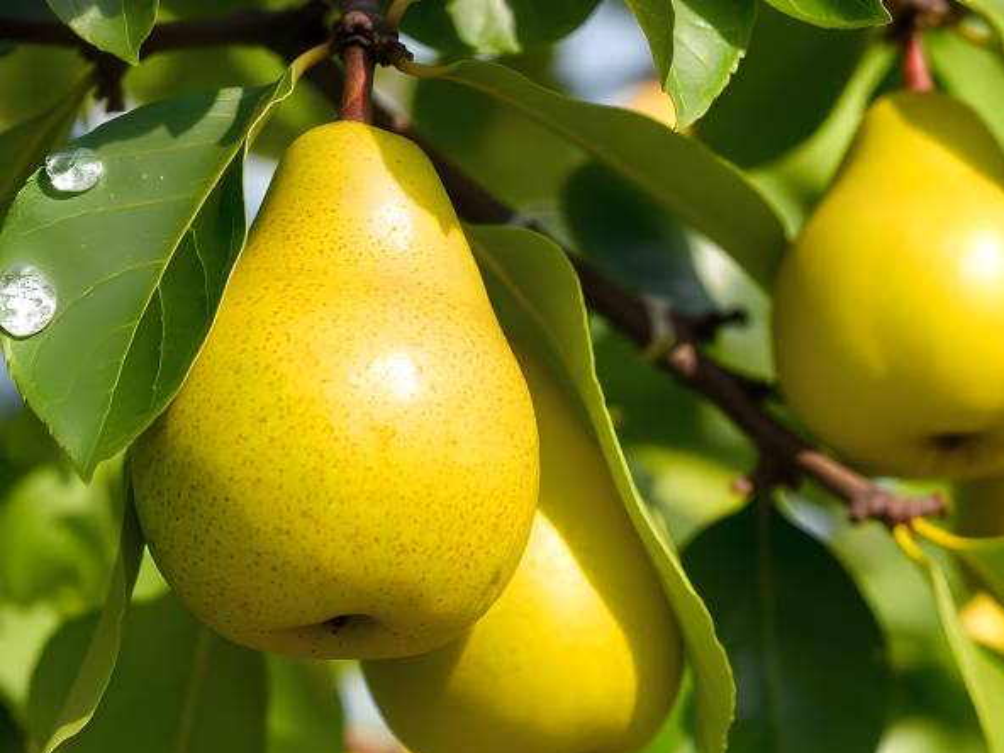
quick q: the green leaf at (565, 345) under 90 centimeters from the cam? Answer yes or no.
Yes

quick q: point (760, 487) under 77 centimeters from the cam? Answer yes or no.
Yes

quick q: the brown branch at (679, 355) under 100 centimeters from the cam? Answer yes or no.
Yes

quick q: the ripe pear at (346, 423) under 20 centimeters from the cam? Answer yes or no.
No

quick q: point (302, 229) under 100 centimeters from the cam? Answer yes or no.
Yes

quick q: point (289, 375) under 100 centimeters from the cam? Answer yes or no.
Yes

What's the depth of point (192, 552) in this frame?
45.5 centimeters

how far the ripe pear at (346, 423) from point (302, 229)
4.4 centimeters

